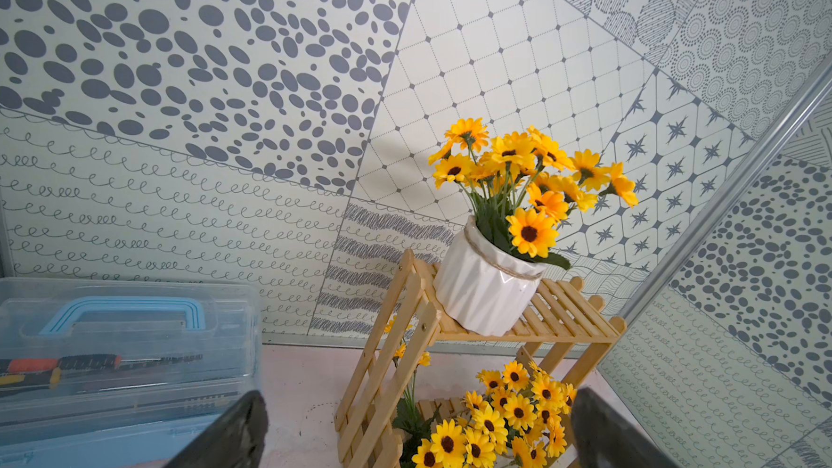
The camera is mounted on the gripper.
tool tip to the white ribbed sunflower pot located at (486, 283) (meters): 0.191
the toolbox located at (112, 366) L/R of the gripper: left
the toolbox forward separation from the gripper tips along the gripper's pointing direction (meters): 0.170
